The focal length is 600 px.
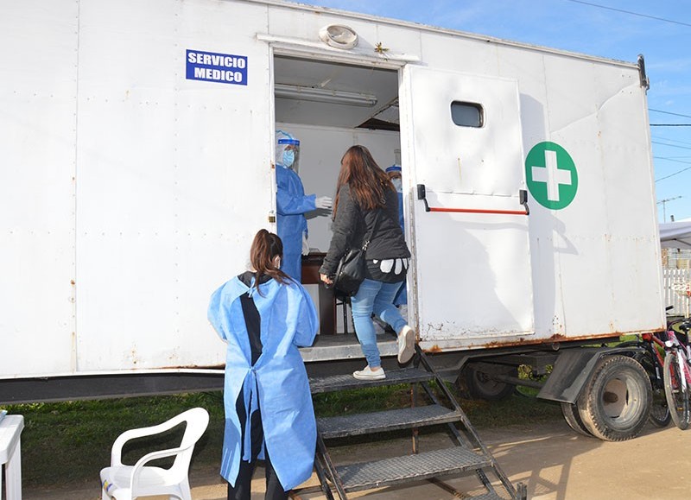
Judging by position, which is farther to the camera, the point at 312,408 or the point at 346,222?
the point at 346,222

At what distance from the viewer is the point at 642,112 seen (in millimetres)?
5457

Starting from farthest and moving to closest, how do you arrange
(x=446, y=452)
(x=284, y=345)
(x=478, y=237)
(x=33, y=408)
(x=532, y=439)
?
(x=33, y=408) > (x=532, y=439) > (x=478, y=237) > (x=446, y=452) > (x=284, y=345)

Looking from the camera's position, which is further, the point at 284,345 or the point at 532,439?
the point at 532,439

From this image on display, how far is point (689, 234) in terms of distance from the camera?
9.99m

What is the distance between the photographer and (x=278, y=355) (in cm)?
287

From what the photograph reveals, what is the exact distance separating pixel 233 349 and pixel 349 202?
134 centimetres

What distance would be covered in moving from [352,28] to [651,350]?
4076 millimetres

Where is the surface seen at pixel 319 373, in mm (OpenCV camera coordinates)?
(-194, 907, 4391)

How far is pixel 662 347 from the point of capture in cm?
568

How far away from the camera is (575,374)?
16.9 feet

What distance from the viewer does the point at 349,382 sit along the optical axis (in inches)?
150

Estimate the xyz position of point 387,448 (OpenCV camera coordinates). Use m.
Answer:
(0.38, 1.82, 5.47)

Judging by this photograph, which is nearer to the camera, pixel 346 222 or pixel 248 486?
pixel 248 486

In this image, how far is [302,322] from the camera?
2924mm

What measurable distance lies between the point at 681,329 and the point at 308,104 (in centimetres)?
438

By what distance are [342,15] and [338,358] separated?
2411 millimetres

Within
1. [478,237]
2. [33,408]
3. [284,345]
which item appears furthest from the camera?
[33,408]

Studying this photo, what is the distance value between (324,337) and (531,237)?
1.85 meters

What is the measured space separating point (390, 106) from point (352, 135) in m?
0.98

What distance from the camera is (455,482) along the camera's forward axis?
14.5ft

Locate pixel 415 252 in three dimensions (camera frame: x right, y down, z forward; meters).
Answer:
(0.49, 0.02, 4.21)

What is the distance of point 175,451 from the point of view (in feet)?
9.31
